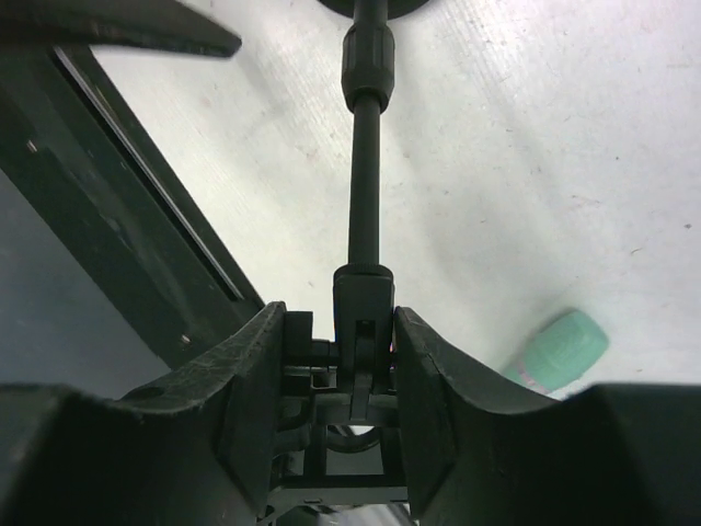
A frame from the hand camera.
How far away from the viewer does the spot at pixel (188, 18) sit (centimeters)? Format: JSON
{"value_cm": 14.7}
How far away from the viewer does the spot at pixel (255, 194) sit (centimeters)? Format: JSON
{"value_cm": 38.7}
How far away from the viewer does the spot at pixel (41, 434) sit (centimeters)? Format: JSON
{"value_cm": 3.2}
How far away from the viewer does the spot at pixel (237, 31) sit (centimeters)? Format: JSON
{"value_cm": 33.4}
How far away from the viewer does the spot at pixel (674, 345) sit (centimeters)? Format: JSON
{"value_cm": 35.3}
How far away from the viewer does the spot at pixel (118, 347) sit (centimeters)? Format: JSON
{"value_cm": 50.7}
